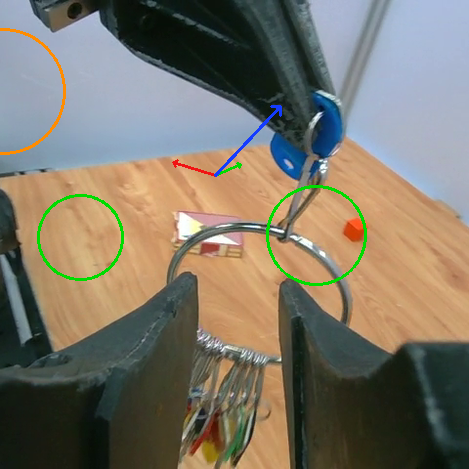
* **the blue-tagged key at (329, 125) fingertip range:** 2.5 inches.
